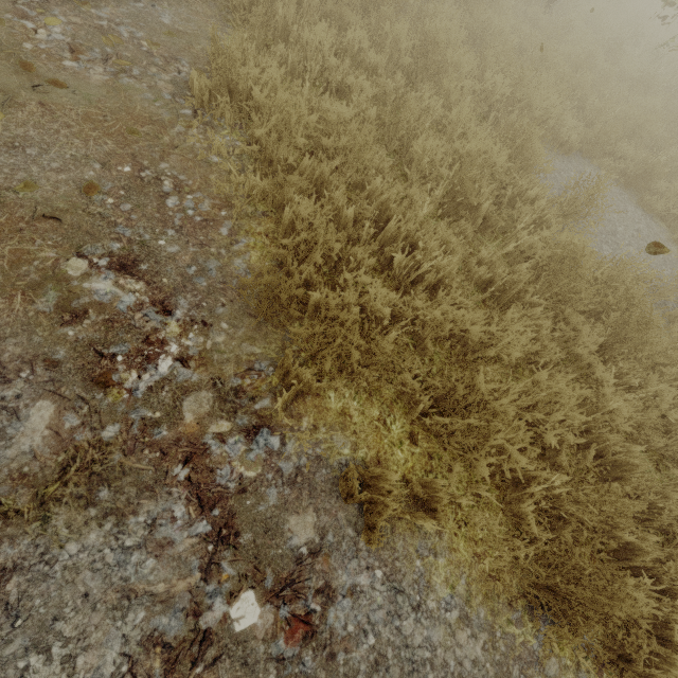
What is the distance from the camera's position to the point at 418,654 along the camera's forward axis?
6.29 ft

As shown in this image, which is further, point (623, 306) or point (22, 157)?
point (623, 306)

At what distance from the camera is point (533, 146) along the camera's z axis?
4230 mm

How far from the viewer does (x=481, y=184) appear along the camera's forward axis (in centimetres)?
377

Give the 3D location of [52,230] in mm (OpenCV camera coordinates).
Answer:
(-1857, -704, 2197)

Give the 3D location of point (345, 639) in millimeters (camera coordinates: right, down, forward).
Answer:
(37, 1615, 1823)

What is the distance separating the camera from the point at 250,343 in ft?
7.72

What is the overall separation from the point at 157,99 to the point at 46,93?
801mm

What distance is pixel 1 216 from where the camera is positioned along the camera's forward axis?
2.12 meters

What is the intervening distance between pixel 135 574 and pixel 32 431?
2.90ft

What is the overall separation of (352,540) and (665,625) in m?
2.31

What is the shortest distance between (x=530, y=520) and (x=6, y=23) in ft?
18.2

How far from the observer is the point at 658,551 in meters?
2.44

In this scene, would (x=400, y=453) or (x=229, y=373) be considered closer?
(x=229, y=373)

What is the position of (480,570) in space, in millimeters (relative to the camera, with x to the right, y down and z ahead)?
(939, 1536, 2250)

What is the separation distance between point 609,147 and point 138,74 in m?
7.55

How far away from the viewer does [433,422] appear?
2.39m

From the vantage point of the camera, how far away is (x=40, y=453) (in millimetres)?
1699

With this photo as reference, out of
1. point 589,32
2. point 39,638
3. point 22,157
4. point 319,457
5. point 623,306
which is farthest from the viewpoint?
point 589,32

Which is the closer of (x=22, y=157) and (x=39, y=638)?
(x=39, y=638)

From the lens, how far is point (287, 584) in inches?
72.2

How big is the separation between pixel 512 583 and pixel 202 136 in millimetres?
4279

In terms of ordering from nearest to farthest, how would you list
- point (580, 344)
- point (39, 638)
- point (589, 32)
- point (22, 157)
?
point (39, 638)
point (22, 157)
point (580, 344)
point (589, 32)
